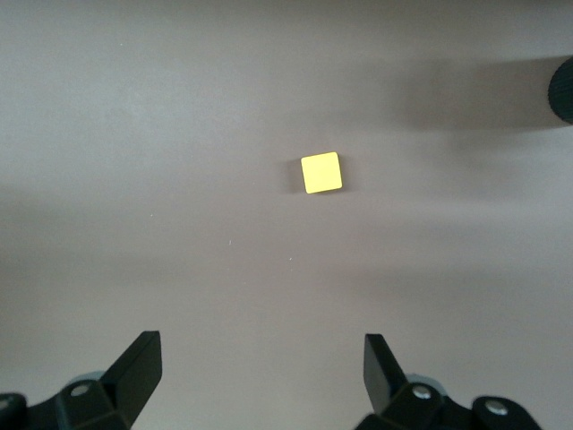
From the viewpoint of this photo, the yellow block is 475 mm away.
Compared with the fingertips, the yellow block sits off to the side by 58 mm right.
